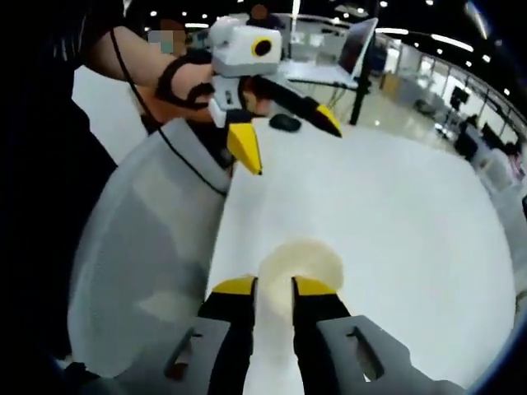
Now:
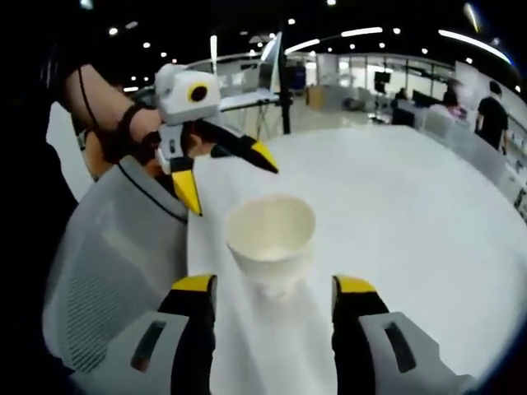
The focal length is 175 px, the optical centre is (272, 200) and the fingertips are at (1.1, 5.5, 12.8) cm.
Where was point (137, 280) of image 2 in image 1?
[167, 249]
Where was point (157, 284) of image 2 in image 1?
[184, 254]
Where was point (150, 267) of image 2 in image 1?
[181, 236]
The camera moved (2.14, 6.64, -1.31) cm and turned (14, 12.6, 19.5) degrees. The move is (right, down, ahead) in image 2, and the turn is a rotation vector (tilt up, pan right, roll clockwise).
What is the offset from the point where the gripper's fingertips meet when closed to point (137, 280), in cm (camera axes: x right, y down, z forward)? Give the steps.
Match in image 1: (167, 249)
Lens distortion: noticeable, but triangulation still works here
Without the rotation = (167, 249) rotated by (-14, -12.6, -19.5) degrees = (125, 368)
Shift in y = 368 - 280 = 88 px
Pixels from centre = 368 - 200 = 168 px
Depth = (focal length · move down - pixels from centre · move ahead) / shift = (175 · 6.64 - 168 · (-1.31)) / 88 = (1162 - (-220.08)) / 88 = 1382.08 / 88 = 15.7 cm
Right of the camera ≈ -17.6 cm
Down from the camera ≈ 10.4 cm
Offset = (right, down, depth) - fingertips = (-17.6, 10.4, 15.7) - (1.1, 5.5, 12.8) = (-18.7, 4.9, 2.9) cm
If I closed now, would that point be between the fingertips? no
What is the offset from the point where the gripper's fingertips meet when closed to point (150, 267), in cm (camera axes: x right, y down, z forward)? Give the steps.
Match in image 1: (181, 236)
Lens distortion: noticeable, but triangulation still works here
Without the rotation = (181, 236) rotated by (-14, -12.6, -19.5) degrees = (142, 339)
Shift in y = 339 - 267 = 72 px
Pixels from centre = 339 - 200 = 139 px
Depth = (focal length · move down - pixels from centre · move ahead) / shift = (175 · 6.64 - 139 · (-1.31)) / 72 = (1162 - (-182.09)) / 72 = 1344.09 / 72 = 18.7 cm
Right of the camera ≈ -17.2 cm
Down from the camera ≈ 9.5 cm
Offset = (right, down, depth) - fingertips = (-17.2, 9.5, 18.7) - (1.1, 5.5, 12.8) = (-18.3, 4.0, 5.9) cm
If I closed now, would that point be between the fingertips? no
